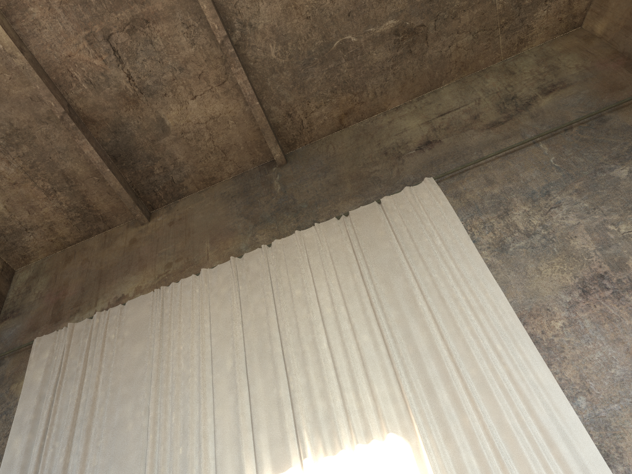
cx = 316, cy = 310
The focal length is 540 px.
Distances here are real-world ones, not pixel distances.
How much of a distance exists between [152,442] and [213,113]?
6.43m

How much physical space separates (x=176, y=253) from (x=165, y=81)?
3147mm

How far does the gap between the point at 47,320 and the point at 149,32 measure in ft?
18.5

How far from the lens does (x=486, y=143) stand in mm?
9275

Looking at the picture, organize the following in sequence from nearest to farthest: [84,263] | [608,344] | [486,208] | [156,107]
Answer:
[608,344], [486,208], [156,107], [84,263]

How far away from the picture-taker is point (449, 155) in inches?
371

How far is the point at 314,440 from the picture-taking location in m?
6.58

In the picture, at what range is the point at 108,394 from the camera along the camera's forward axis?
8315mm

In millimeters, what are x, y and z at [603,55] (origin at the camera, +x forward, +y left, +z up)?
(9690, -5144, 4546)

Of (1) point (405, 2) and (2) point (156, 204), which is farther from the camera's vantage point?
(2) point (156, 204)

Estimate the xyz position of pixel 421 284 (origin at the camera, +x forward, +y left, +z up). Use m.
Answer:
(7.47, -1.46, 0.35)

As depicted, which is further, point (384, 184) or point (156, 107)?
point (156, 107)

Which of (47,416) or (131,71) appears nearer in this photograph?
(47,416)

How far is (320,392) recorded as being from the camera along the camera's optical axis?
6980 millimetres

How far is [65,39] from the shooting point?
9198 millimetres

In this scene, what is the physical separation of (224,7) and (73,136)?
3587 mm

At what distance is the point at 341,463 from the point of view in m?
6.21

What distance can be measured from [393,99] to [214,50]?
142 inches

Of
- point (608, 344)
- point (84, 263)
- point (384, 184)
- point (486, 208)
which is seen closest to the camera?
point (608, 344)

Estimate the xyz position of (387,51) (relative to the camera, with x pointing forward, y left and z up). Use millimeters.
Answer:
(10244, -1346, 4888)

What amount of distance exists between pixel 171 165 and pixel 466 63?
623 cm

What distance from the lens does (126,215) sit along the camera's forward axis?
11766 millimetres

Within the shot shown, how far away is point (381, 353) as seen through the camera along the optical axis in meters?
7.04
